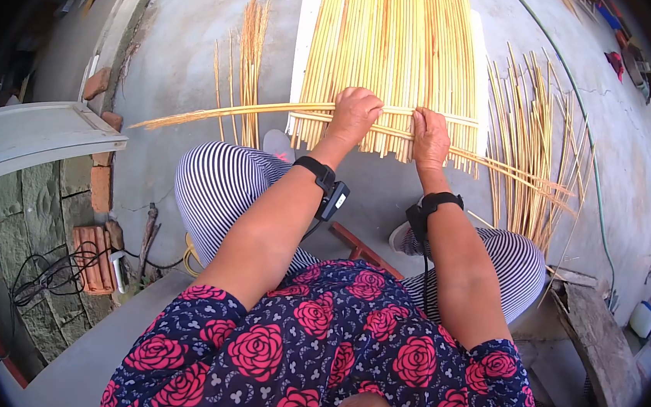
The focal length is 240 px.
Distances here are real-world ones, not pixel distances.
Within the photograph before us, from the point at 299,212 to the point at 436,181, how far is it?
0.238 m

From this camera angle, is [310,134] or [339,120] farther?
[310,134]

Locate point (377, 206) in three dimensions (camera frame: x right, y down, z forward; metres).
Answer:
(0.162, 0.009, 0.723)

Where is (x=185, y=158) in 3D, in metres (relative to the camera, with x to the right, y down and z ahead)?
(-0.197, -0.067, 0.291)

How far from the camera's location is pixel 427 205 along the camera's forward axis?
365mm

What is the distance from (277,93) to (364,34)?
0.344 meters

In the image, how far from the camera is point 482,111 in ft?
1.361

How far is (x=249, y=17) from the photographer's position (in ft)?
1.957

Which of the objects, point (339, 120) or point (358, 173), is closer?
point (339, 120)

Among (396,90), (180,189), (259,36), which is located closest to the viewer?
(180,189)

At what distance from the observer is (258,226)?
272 mm

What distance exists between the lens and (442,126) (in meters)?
0.377

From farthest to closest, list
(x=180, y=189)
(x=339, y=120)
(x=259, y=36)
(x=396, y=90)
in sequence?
(x=259, y=36)
(x=396, y=90)
(x=339, y=120)
(x=180, y=189)

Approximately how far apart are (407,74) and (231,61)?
57.1cm

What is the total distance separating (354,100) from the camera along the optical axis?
1.236 feet

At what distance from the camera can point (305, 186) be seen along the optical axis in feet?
1.058

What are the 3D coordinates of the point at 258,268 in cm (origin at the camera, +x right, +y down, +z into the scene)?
(-7.1, 6.8, 23.9)

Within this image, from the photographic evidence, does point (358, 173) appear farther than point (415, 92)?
Yes

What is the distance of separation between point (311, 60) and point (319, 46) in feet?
0.117

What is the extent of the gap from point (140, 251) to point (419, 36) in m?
1.228

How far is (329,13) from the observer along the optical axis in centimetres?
39.5

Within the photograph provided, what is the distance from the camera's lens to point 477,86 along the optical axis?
15.78 inches

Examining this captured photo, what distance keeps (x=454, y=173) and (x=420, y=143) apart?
0.374 meters
